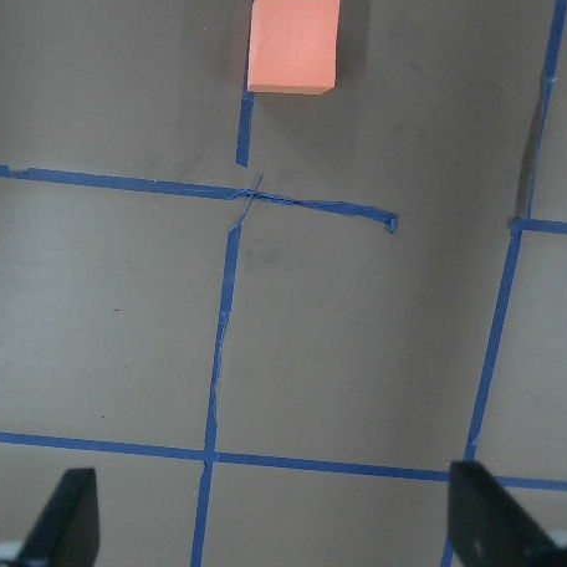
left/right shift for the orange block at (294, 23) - 1.3 in right.
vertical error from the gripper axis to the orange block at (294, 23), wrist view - 8.0 in up.
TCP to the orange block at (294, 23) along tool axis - 10.3 in.
